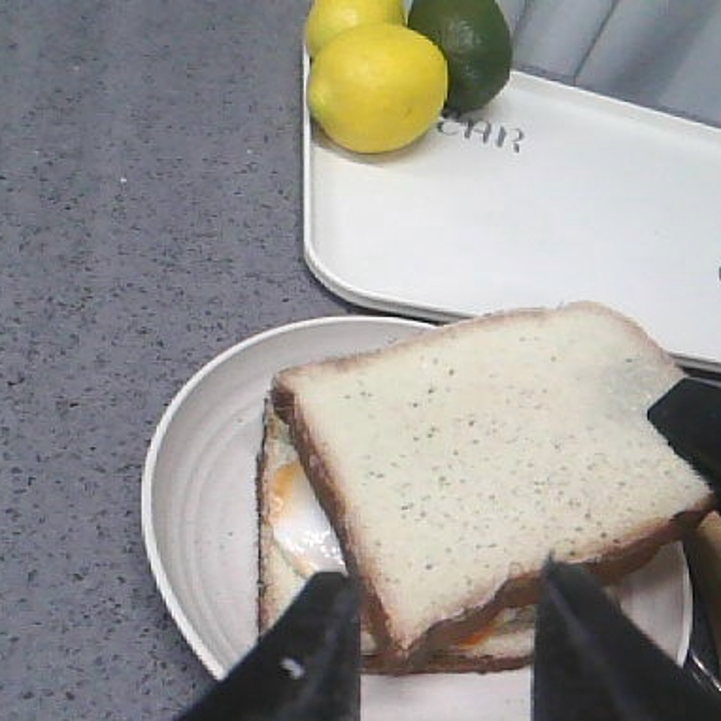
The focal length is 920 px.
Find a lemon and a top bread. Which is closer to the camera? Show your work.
Lemon: pixel (378, 80), depth ≈ 46.9 cm
Top bread: pixel (484, 448), depth ≈ 30.2 cm
Comparison: 30.2 < 46.9
Closer to the camera: top bread
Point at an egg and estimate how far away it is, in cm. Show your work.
Pixel: (302, 533)
Edges: (274, 537), (323, 513)
Size in pixels = √((323 − 274)² + (537 − 513)²) = 55 px
True size ≈ 1.8 cm
Depth = focal length × true size / size in pixels = 920 × 1.8 / 55 = 30.1 cm
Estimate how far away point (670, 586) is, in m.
0.339
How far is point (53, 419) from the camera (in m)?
0.329
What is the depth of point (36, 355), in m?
0.346
